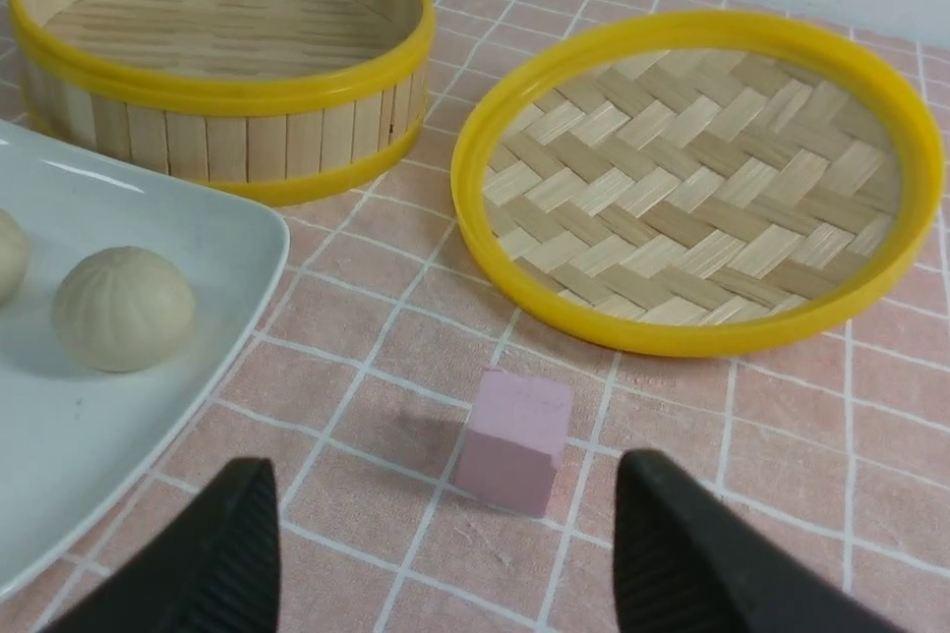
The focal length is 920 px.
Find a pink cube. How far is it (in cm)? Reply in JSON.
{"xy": [516, 427], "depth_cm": 32.0}
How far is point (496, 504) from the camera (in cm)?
33.7
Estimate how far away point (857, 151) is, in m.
0.448
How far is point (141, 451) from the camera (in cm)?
32.6
